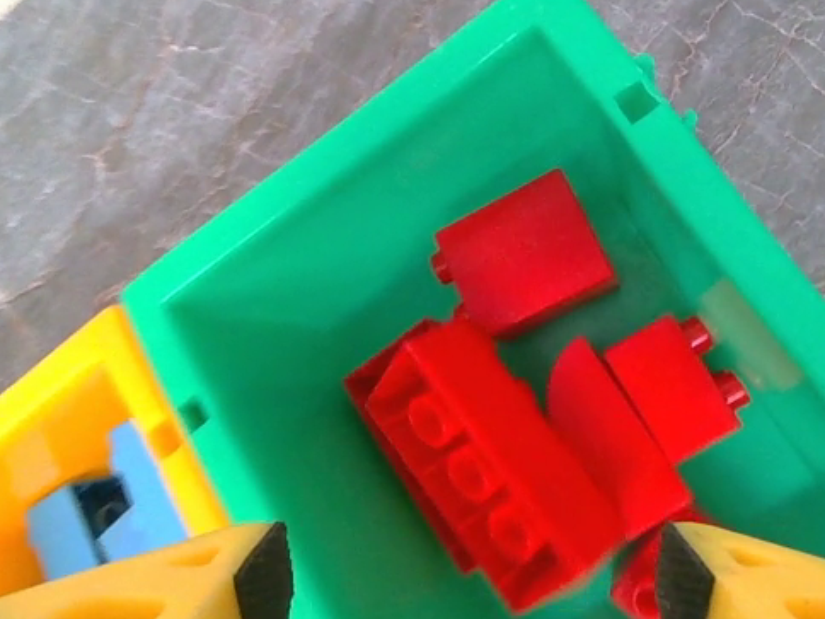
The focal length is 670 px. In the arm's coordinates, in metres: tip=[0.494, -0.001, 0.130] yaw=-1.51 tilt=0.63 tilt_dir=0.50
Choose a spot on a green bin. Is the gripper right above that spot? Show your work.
Green bin: pixel (249, 352)
Spot straight below the gripper: (552, 486)
Gap right in the image ~ -0.073 m
Gap up in the image ~ 0.031 m
Image right, in the arm's axes = (cos(yaw), sin(yaw)) = (cos(-1.51), sin(-1.51)) = (0.061, -0.998)
Image up, in the arm's axes = (-sin(yaw), cos(yaw)) = (0.998, 0.061)
Move = gap right * image right + gap up * image up = -0.073 * (0.061, -0.998) + 0.031 * (0.998, 0.061) = (0.026, 0.075) m
Target = tip + move = (0.494, -0.001) + (0.026, 0.075) = (0.520, 0.074) m
Distance to move = sqrt(0.026**2 + 0.075**2) = 0.079 m
Lined up (within 0.02 m)? 0.079 >= 0.02, so no
